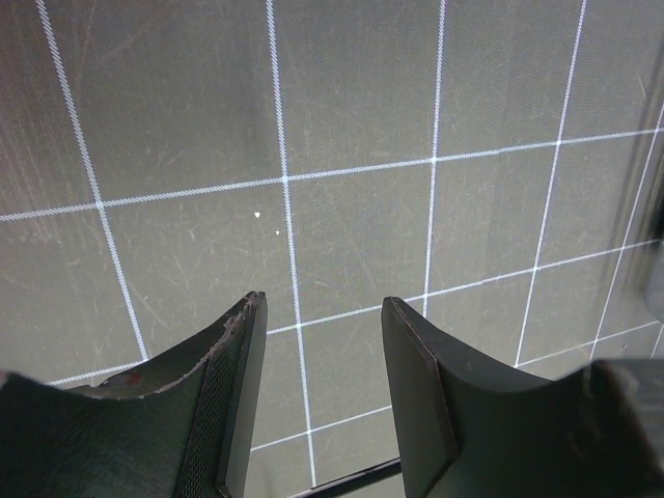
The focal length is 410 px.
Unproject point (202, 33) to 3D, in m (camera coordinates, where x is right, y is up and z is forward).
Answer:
(-0.067, 0.111, 0.206)

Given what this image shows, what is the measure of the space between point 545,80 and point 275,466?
1.207 feet

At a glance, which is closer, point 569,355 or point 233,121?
point 233,121

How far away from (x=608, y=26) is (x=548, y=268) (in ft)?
0.622

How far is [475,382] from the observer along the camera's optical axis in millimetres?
64

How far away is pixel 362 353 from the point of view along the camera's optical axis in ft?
1.072

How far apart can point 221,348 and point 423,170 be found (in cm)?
22.2

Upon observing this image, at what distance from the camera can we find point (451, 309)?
340 mm

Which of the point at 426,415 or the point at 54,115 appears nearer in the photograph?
the point at 426,415

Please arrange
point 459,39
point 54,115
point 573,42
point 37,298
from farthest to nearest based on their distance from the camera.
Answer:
point 573,42
point 459,39
point 37,298
point 54,115

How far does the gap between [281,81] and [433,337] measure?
18.3 centimetres

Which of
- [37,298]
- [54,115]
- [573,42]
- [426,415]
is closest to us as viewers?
[426,415]

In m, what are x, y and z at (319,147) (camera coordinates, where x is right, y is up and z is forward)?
(-0.009, 0.063, 0.250)

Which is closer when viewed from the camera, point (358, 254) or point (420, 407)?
point (420, 407)

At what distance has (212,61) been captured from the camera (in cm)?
21.3

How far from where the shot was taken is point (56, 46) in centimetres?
18.9

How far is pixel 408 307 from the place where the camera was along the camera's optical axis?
0.404 ft

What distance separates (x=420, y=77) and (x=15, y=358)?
0.298m

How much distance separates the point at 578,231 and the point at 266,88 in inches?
11.51

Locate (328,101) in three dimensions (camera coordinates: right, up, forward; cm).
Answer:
(-0.3, 8.9, 24.0)

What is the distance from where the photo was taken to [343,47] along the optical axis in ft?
0.760

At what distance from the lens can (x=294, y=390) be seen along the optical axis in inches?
12.56

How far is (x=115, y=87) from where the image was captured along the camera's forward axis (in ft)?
0.666
